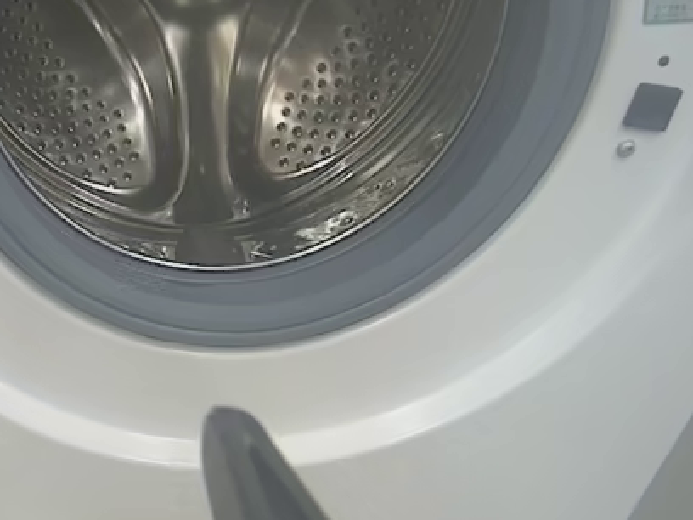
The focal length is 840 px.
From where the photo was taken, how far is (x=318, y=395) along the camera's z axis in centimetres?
51.1

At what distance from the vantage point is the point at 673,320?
1.666 feet

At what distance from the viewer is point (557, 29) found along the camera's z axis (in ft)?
1.424

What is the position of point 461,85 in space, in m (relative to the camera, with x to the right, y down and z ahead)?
(0.055, -0.088, 0.478)

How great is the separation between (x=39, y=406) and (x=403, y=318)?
8.25 inches

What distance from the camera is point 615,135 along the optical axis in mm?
469

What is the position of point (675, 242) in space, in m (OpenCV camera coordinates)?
(0.154, -0.008, 0.486)

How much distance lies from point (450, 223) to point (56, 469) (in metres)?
0.257

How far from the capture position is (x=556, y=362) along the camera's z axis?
1.664 feet

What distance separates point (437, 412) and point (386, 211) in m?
0.118

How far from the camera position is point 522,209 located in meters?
0.481

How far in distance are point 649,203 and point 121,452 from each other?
0.305 metres

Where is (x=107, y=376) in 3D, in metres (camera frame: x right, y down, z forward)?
(-0.132, 0.068, 0.471)

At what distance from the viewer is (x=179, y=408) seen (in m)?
0.494

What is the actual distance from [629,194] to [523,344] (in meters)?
0.093

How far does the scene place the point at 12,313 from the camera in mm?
436

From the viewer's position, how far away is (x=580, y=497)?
0.560m

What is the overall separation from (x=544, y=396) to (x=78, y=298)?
25.9 cm
